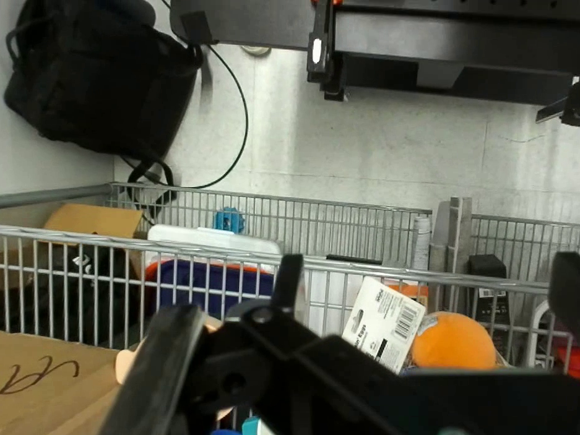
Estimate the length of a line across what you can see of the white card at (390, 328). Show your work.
True size ≈ 7.5 cm
Opposite edges: (351, 311), (413, 338)
Size in the image = √((413 − 351)² + (338 − 311)²) = 68 px
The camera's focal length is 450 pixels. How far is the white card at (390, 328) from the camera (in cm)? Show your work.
Depth = focal length × true size ÷ size in the image = 450 × 7.5 ÷ 68 = 49.6 cm
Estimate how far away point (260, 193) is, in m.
1.235
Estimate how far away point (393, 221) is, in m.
1.114
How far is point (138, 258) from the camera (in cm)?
95.7
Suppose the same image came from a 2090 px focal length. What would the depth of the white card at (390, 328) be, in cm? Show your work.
Depth = focal length × true size ÷ size in the image = 2090 × 7.5 ÷ 68 = 230.5 cm
